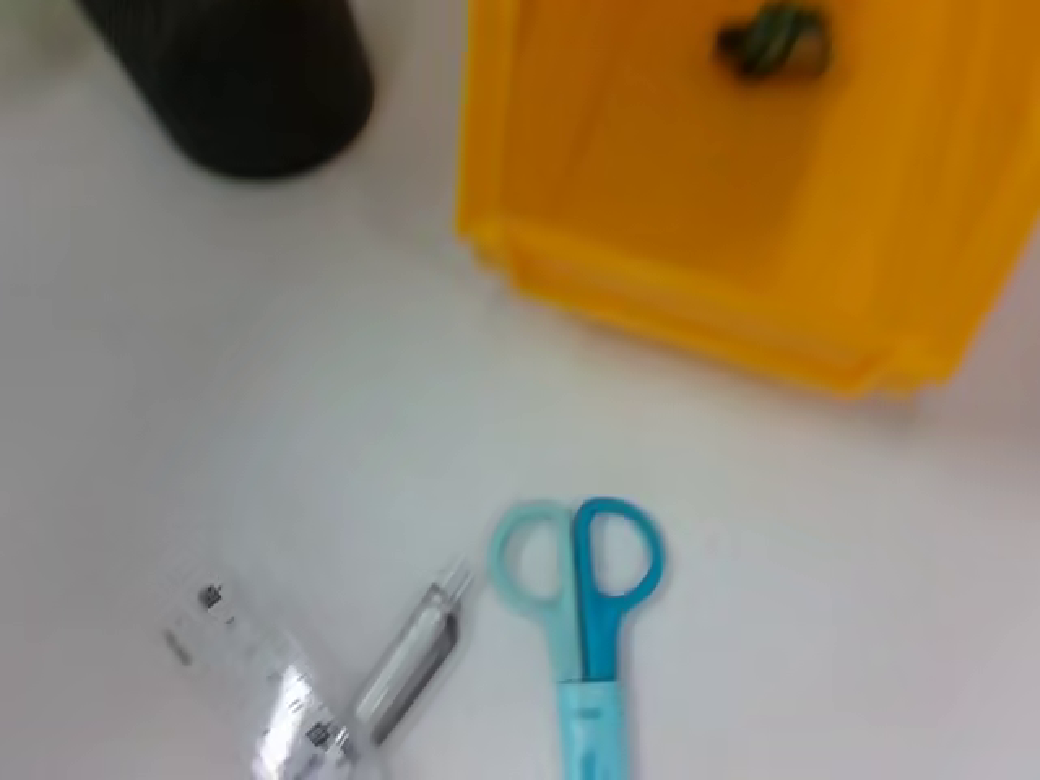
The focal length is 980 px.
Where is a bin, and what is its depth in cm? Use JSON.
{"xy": [650, 277], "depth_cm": 26.9}
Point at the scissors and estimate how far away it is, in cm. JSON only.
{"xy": [584, 603], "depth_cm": 29.4}
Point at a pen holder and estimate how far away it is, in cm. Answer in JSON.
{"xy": [236, 73], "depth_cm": 30.2}
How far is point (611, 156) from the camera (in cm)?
35.5
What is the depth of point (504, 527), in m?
0.306
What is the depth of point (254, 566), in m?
0.307
